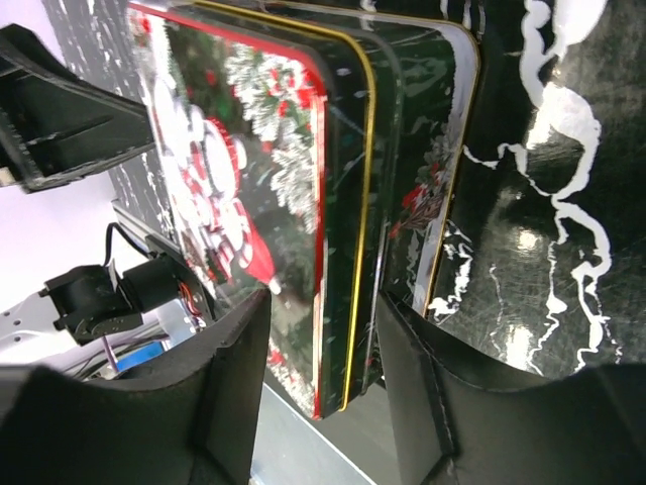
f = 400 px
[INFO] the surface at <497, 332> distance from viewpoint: 17.6 centimetres
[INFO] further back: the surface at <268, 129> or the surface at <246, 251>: the surface at <246, 251>
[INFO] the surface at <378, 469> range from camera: 31.5 centimetres
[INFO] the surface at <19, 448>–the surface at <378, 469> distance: 33.0 centimetres
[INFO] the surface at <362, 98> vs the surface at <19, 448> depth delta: 7.0 centimetres
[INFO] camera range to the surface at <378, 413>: 28.1 centimetres
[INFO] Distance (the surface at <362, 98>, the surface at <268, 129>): 3.5 centimetres
